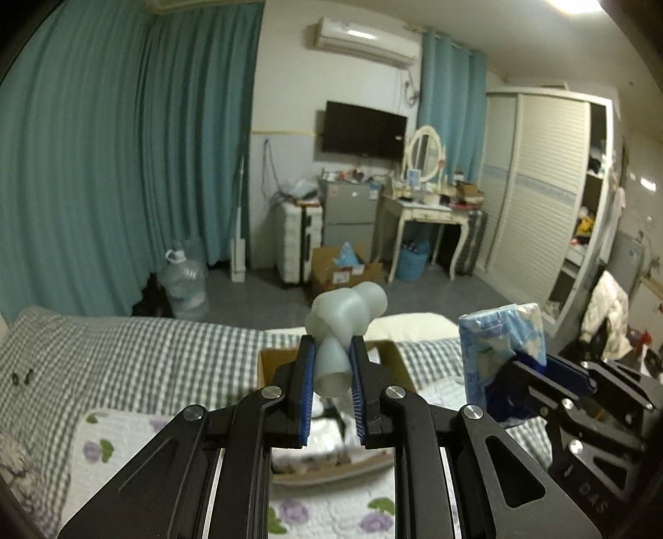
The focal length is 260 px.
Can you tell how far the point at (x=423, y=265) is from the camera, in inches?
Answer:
85.0 inches.
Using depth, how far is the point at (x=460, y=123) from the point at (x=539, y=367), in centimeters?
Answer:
268.5 centimeters.
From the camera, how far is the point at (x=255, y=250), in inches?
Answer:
83.9 inches.
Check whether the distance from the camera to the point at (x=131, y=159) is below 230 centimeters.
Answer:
Yes.
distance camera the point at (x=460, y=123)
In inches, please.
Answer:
75.9 inches.
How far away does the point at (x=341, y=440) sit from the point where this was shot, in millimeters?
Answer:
253 millimeters.
